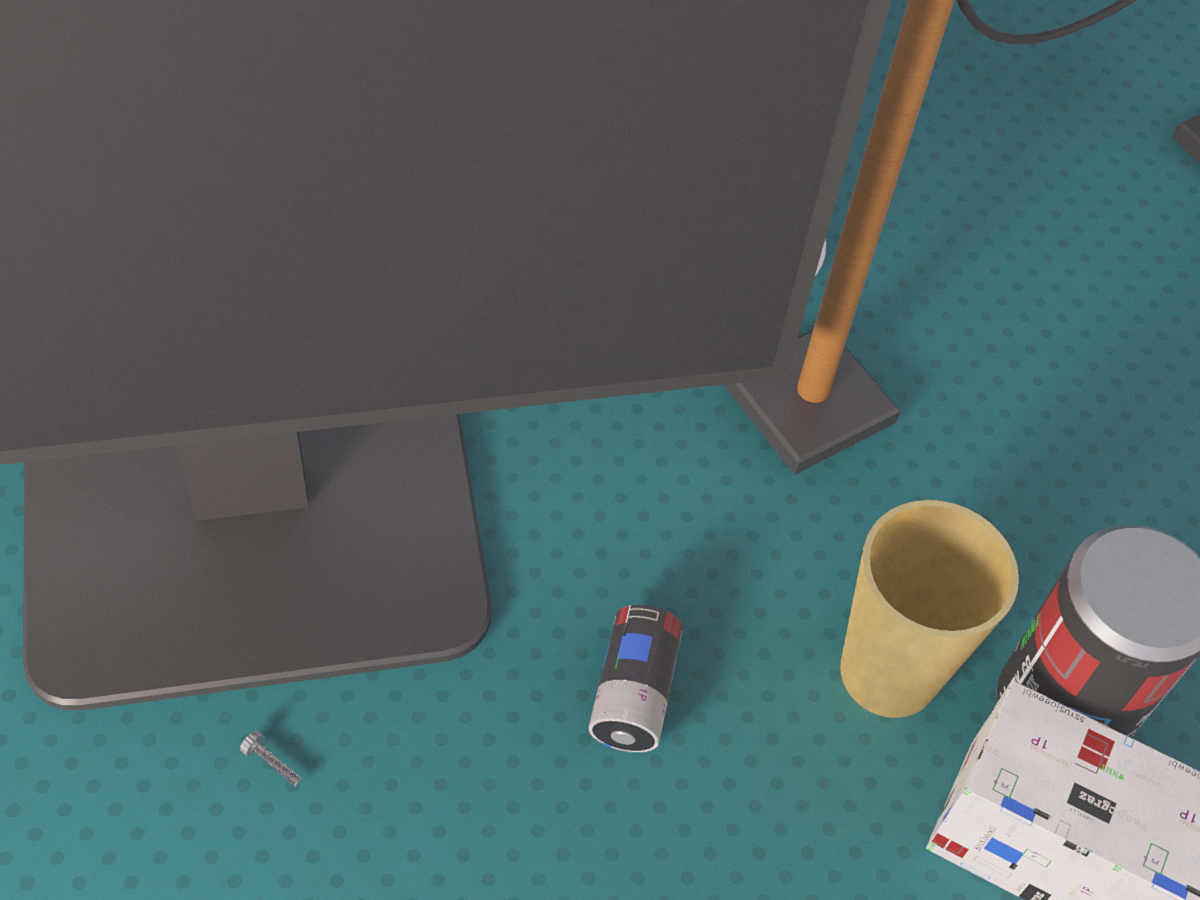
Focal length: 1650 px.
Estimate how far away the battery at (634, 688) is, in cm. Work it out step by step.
True size ≈ 6.8 cm
Edges: (620, 749), (654, 607)
Size in the image = √((654 - 620)² + (749 - 607)²) = 146 px
Depth = focal length · true size / size in the image = 1650 · 6.8 / 146 = 76.8 cm
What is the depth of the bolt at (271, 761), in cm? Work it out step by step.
True size ≈ 3.2 cm
Edges: (247, 737), (296, 786)
Size in the image = √((296 - 247)² + (786 - 737)²) = 69 px
Depth = focal length · true size / size in the image = 1650 · 3.2 / 69 = 76.5 cm
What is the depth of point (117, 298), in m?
0.651
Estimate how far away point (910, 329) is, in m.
0.924
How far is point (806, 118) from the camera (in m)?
0.637
